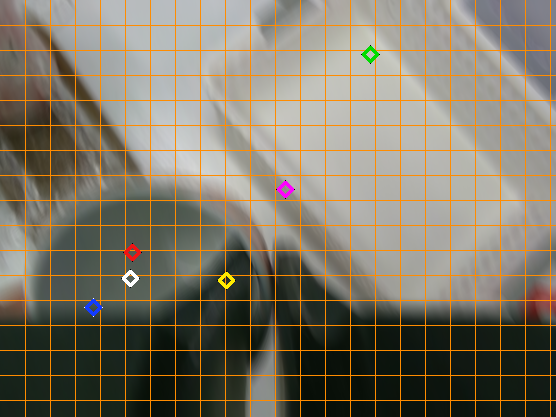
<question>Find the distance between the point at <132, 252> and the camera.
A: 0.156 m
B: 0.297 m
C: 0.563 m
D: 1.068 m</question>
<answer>A: 0.156 m</answer>
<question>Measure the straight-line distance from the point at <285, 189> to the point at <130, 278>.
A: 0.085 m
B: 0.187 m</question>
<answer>B: 0.187 m</answer>
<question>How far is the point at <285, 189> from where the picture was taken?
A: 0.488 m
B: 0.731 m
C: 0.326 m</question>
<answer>C: 0.326 m</answer>
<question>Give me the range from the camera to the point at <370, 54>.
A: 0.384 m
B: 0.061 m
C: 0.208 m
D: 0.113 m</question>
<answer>A: 0.384 m</answer>
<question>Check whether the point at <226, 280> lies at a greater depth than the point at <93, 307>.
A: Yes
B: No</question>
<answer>B: No</answer>
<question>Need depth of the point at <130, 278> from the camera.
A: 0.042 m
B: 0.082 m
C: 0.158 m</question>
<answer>C: 0.158 m</answer>
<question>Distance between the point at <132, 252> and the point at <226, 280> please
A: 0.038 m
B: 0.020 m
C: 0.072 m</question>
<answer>C: 0.072 m</answer>
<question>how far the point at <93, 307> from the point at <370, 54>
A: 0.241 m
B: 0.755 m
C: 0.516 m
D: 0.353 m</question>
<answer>D: 0.353 m</answer>
